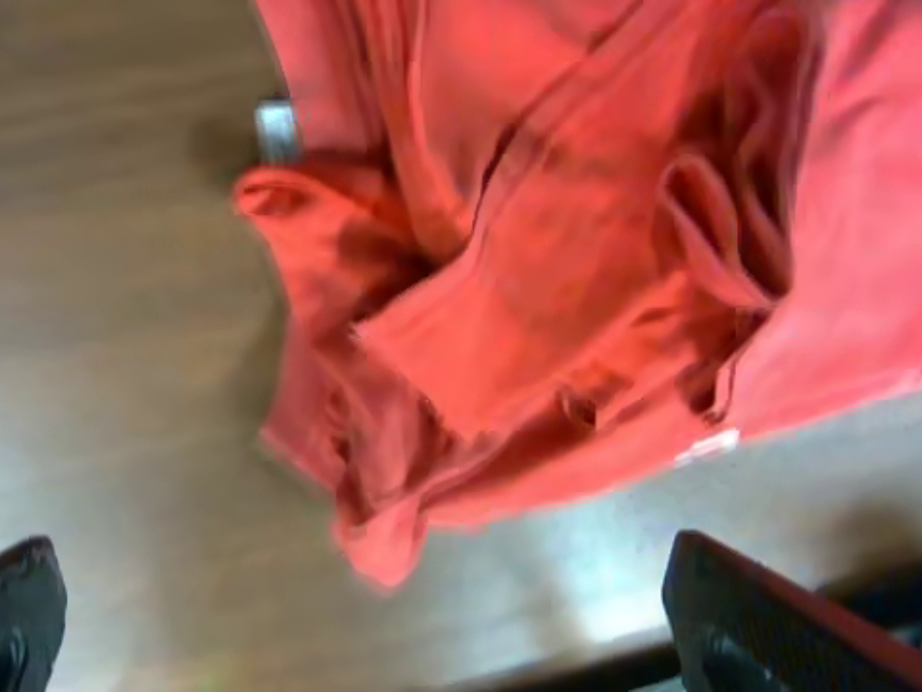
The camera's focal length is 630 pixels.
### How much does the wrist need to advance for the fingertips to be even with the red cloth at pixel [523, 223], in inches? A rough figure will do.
6

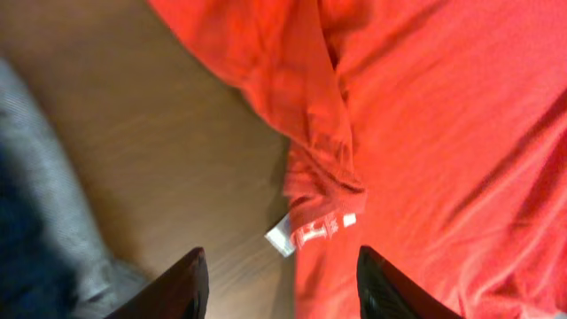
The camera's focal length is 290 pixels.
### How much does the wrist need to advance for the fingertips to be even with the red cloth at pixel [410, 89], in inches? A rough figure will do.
9

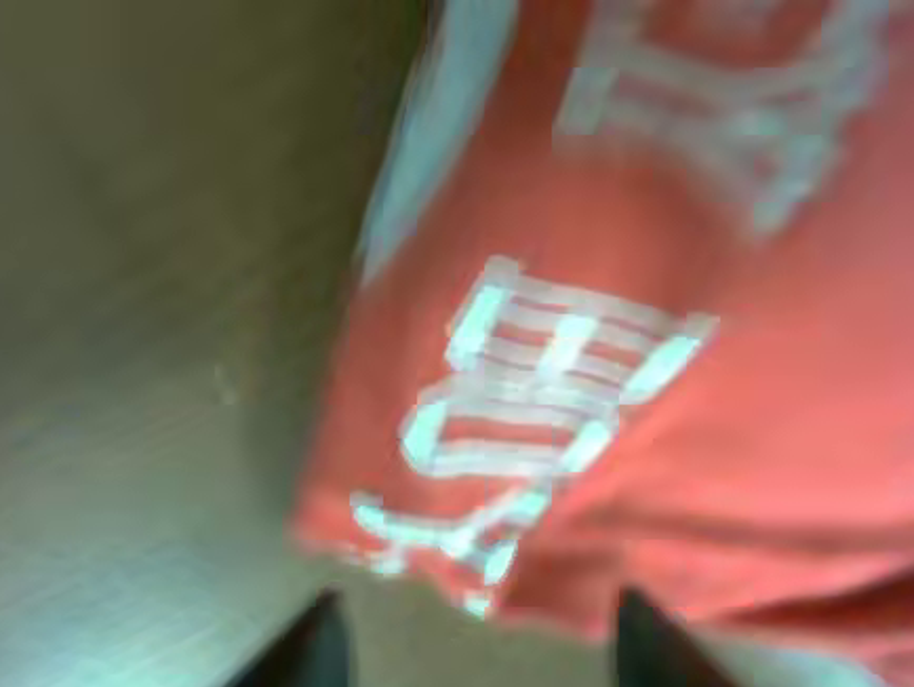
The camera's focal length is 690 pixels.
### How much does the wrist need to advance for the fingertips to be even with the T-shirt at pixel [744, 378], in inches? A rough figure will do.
2

